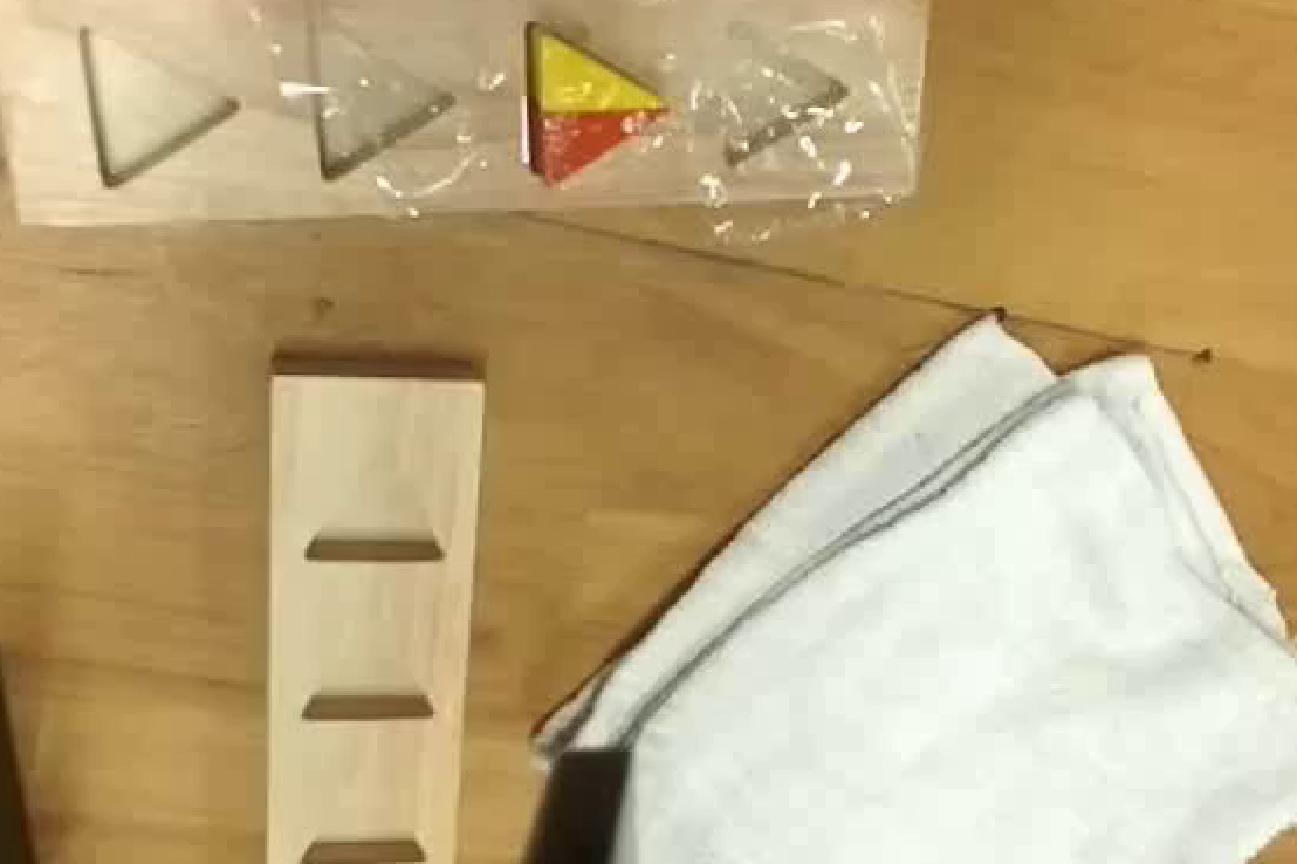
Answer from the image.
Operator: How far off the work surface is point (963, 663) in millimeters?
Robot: 0 millimeters
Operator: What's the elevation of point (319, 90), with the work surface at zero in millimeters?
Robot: 15 millimeters
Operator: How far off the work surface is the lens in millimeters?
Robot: 426 millimeters
